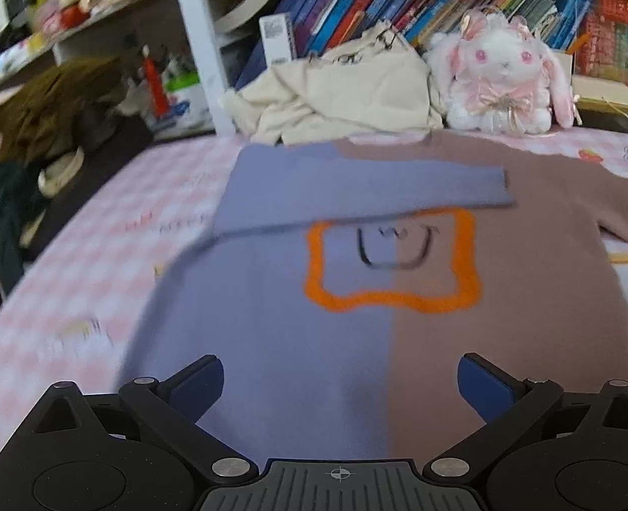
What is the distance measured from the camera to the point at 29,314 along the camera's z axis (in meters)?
0.344

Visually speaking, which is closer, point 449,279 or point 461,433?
point 461,433

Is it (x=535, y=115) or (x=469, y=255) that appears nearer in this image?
(x=469, y=255)

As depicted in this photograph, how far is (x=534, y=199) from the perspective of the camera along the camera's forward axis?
0.320 m

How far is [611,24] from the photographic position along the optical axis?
389 millimetres

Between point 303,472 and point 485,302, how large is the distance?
22.1cm

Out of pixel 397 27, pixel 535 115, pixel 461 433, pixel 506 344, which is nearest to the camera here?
pixel 461 433

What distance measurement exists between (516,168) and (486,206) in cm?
9.8

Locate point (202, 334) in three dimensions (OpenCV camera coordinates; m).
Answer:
(-0.084, 0.059, 0.270)

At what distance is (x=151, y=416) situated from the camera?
0.075m

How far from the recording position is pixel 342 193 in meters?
0.367

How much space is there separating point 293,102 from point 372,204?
27.5 centimetres

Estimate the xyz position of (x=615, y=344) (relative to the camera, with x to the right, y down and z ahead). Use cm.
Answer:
(20.2, 5.9, 18.6)

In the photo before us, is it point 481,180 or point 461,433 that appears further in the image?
point 481,180

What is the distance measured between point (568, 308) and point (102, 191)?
0.649m

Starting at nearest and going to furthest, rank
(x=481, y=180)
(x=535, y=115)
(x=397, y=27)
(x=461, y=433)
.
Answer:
(x=461, y=433) → (x=481, y=180) → (x=535, y=115) → (x=397, y=27)

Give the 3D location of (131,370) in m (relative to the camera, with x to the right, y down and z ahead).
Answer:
(-0.138, 0.085, 0.248)

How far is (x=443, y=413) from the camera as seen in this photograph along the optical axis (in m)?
0.188

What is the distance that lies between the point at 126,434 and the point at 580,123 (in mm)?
640

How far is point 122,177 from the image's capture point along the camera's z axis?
581mm

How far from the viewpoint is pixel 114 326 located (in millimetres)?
303

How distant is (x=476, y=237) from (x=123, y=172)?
58.0 centimetres

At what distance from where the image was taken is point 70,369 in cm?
27.2
